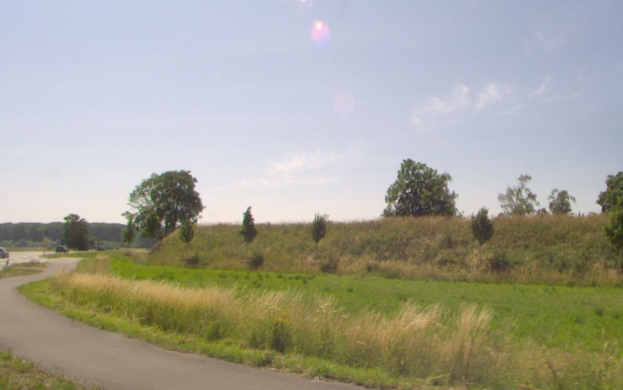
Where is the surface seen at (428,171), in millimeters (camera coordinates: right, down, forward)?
(15450, -3044, 71783)

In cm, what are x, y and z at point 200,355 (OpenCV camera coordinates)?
(-212, 297, 1075)

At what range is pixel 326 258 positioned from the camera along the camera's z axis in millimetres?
58351

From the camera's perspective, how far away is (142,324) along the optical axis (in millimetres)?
16010

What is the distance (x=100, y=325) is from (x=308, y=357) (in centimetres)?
753

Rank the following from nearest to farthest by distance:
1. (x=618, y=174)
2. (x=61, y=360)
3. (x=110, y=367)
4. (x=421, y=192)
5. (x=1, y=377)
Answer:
(x=1, y=377) < (x=110, y=367) < (x=61, y=360) < (x=618, y=174) < (x=421, y=192)

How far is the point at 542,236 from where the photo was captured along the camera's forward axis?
154 feet

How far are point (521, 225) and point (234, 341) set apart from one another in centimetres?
4311

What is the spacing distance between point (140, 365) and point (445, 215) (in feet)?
202

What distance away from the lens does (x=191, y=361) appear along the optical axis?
9903mm

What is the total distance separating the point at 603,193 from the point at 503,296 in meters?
36.4

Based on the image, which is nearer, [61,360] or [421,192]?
[61,360]

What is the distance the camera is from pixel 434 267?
160 feet

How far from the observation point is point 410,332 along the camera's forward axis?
29.4 ft

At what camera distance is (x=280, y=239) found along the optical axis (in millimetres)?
66165

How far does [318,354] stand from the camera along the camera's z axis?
1024cm

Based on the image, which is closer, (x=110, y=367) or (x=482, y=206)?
(x=110, y=367)

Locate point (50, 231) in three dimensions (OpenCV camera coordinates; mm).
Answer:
(-37022, 5359, 85147)

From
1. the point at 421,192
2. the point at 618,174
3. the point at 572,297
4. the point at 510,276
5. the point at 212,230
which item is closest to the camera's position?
the point at 572,297

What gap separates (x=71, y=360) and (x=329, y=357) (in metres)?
4.50

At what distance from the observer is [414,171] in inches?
2736

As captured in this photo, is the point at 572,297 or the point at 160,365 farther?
the point at 572,297

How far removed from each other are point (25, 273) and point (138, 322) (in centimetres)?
3440
